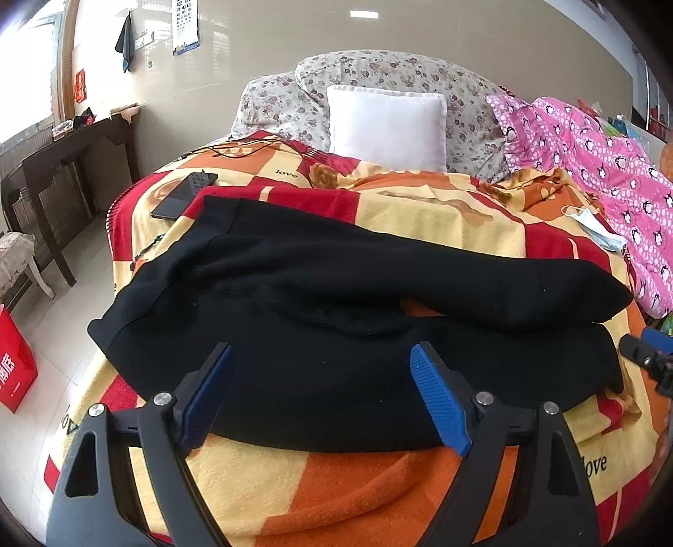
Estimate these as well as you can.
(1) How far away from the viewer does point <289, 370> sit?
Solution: about 0.167 m
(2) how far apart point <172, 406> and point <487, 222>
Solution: about 0.359 m
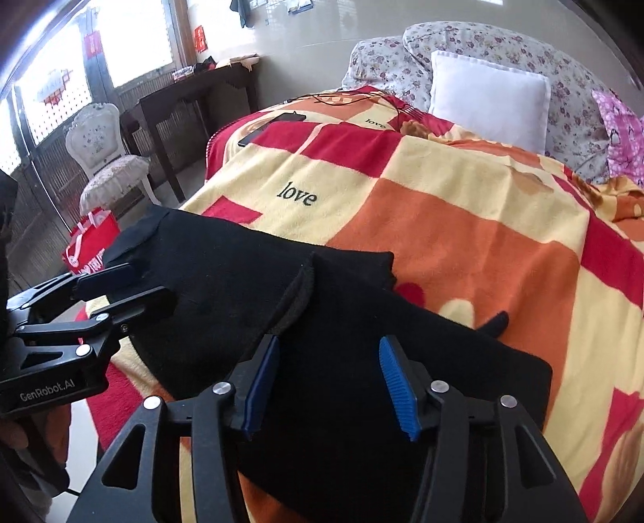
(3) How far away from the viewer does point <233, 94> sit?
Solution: about 1.514 m
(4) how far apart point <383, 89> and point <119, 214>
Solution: about 2.106 m
